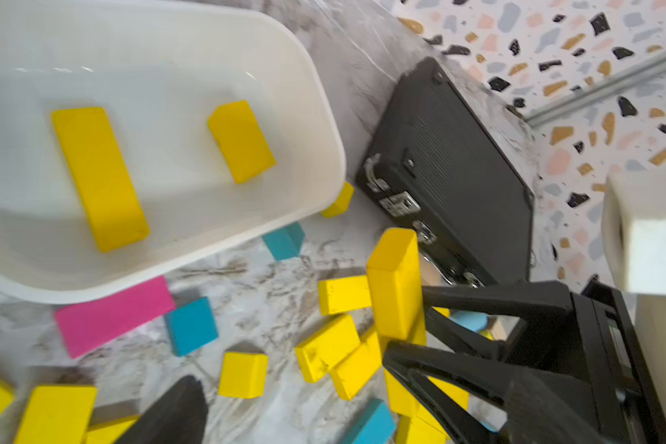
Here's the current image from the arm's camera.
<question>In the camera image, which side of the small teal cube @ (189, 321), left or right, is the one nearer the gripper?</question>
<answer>right</answer>
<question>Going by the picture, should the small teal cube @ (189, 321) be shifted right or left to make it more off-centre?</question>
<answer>left</answer>
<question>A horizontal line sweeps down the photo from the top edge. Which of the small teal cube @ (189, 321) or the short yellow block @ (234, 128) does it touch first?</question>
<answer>the short yellow block</answer>
